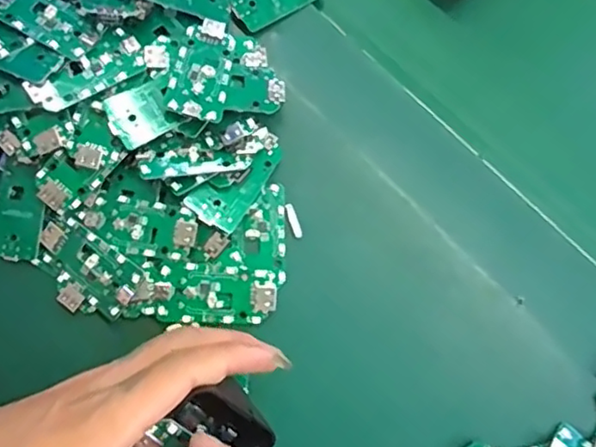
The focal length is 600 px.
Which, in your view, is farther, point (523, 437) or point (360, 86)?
point (360, 86)

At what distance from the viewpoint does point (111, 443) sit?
22.3 cm

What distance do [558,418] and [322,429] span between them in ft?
0.402

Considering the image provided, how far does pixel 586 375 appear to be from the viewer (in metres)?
0.342

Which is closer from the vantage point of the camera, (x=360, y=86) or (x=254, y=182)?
(x=254, y=182)

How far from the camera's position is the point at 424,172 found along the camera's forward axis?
0.375 m

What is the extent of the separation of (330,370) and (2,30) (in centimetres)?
26.0

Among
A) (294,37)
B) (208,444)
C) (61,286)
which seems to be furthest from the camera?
(294,37)

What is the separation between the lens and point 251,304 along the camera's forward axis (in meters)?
0.331

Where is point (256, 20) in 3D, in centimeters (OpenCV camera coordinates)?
(-2.6, -12.5, 36.0)

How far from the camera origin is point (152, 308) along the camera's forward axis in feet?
1.069

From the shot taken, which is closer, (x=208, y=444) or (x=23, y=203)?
(x=208, y=444)

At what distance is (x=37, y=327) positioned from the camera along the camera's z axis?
0.331 meters

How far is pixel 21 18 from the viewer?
12.02 inches

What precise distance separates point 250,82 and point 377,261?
0.125 m

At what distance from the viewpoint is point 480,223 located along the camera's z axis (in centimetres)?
36.8

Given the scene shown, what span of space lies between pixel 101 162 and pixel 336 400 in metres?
0.183

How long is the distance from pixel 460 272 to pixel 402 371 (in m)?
0.063

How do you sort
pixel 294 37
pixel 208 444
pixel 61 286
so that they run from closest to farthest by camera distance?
pixel 208 444, pixel 61 286, pixel 294 37

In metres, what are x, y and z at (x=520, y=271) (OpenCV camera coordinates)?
(0.124, 0.026, 0.356)

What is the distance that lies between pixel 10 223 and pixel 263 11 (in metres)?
0.196

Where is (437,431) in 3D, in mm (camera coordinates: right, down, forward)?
(71, 107, 332)

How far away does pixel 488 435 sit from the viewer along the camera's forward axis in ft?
1.083
